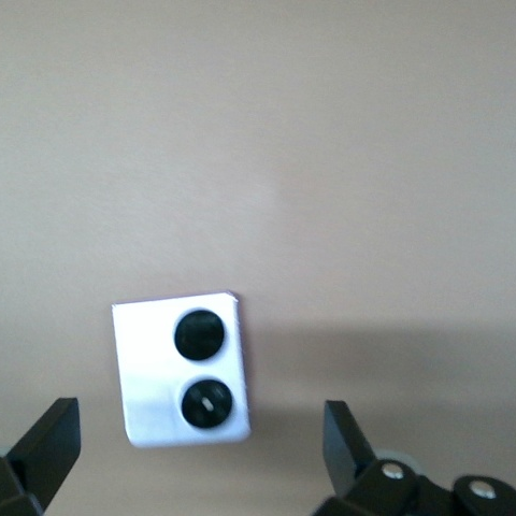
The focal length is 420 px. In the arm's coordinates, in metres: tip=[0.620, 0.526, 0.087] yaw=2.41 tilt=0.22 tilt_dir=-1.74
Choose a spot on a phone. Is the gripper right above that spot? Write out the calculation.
Phone: pixel (182, 371)
Spot straight below the gripper: (229, 372)
Gap right in the picture ≈ -0.028 m
Gap up in the picture ≈ 0.001 m
Picture right, in the arm's axes = (cos(yaw), sin(yaw)) = (cos(2.41), sin(2.41)) = (-0.744, 0.668)
Picture up, in the arm's axes = (-sin(yaw), cos(yaw)) = (-0.668, -0.744)
Move = gap right × picture right + gap up × picture up = -0.028 × (-0.744, 0.668) + 0.001 × (-0.668, -0.744) = (0.020, -0.019) m
New position = tip + move = (0.620, 0.526) + (0.020, -0.019) = (0.640, 0.507) m
Length of the move = √(0.020² + (-0.019)²) = 0.028 m
Lined up (within 0.02 m)? 0.028 ≥ 0.02, so no
